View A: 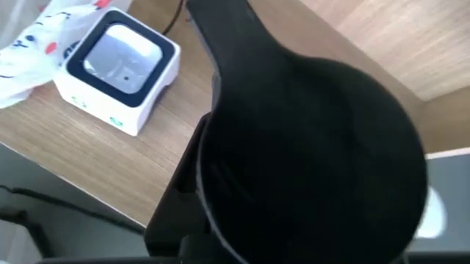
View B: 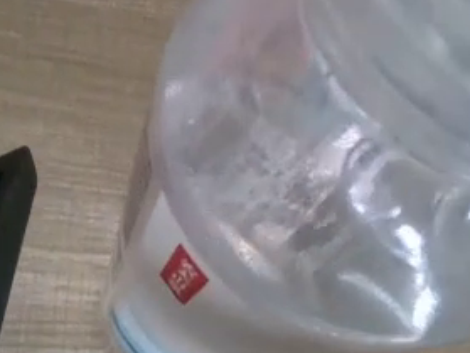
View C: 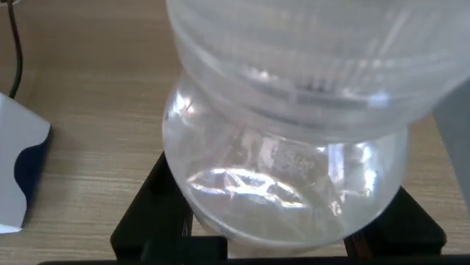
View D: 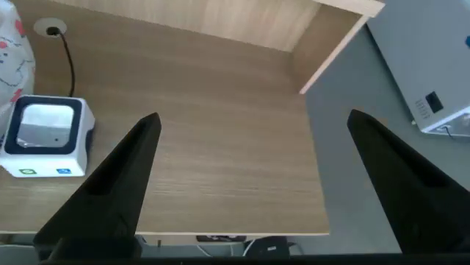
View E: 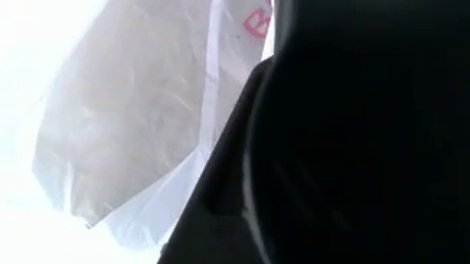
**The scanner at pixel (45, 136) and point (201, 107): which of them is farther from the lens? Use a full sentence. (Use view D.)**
Seen from the camera, of the scanner at pixel (45, 136) and point (201, 107) the further one is point (201, 107).

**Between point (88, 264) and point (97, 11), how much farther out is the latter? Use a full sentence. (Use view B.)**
Depth-wise, point (97, 11) exceeds point (88, 264) by 4.9 cm.

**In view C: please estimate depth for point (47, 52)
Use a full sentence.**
The camera is separated from point (47, 52) by 31.3 cm.

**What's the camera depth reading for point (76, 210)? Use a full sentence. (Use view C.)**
From the lens, point (76, 210) is about 23.4 cm away.

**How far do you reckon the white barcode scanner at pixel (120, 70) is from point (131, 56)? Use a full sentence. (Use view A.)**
Between the white barcode scanner at pixel (120, 70) and point (131, 56), the distance is 2.1 cm.

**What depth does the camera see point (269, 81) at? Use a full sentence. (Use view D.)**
Relative to the camera, point (269, 81) sits at a depth of 61.0 cm.

